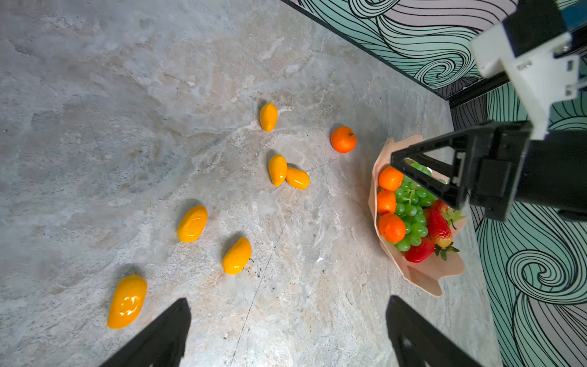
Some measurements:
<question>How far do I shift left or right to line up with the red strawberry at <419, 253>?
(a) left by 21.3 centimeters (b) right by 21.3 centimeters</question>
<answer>b</answer>
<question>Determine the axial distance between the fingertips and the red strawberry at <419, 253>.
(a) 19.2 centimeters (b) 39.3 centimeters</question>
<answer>a</answer>
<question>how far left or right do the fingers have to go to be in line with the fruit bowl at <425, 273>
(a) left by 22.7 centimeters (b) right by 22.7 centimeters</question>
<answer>b</answer>
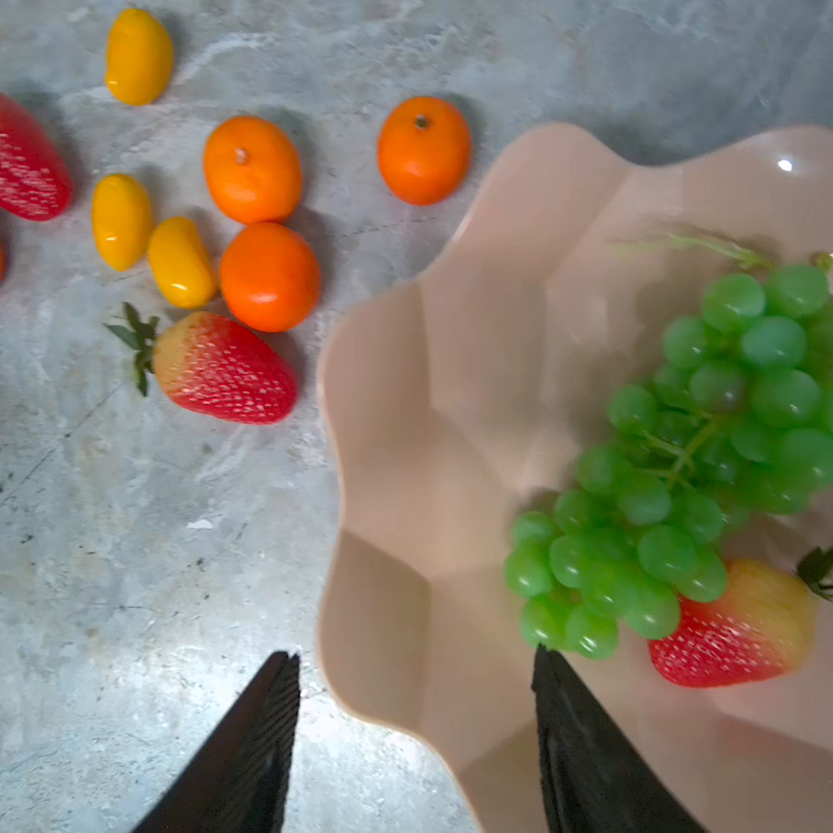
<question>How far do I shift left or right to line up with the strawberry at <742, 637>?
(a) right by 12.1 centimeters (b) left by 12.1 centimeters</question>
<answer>a</answer>
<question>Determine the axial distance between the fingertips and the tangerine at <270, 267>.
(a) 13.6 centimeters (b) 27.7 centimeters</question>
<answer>a</answer>
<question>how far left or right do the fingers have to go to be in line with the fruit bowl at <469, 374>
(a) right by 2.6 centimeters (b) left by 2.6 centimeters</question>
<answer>a</answer>
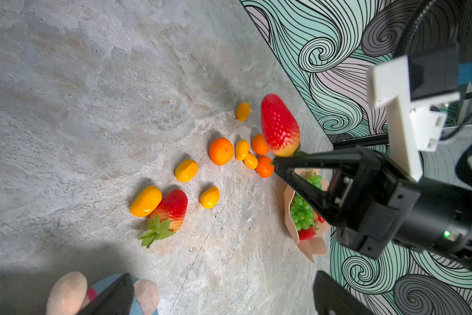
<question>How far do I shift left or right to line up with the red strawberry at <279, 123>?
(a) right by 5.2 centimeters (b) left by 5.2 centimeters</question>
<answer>a</answer>
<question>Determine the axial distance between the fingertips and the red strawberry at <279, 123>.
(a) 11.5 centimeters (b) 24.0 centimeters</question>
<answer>a</answer>
